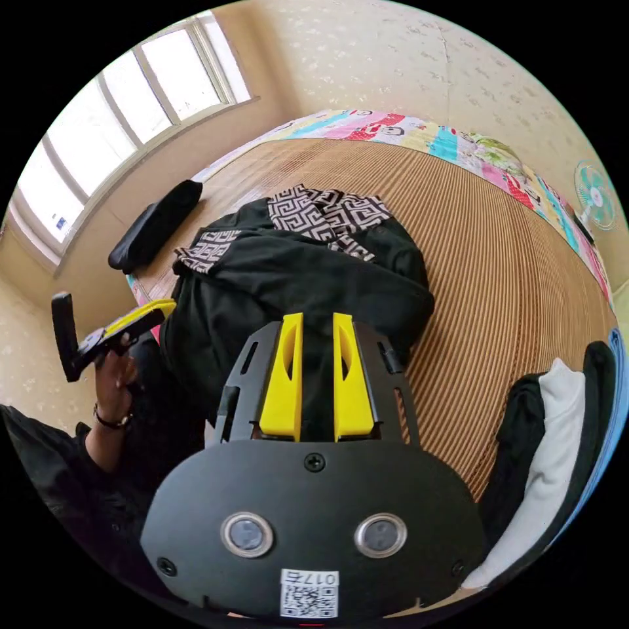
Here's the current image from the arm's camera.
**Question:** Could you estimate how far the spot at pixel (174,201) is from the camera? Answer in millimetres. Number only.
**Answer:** 391

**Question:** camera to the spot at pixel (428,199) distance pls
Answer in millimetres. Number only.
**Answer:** 312

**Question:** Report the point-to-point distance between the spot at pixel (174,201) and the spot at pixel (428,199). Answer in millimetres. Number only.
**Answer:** 695

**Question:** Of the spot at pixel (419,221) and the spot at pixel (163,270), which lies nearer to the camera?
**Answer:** spot at pixel (419,221)

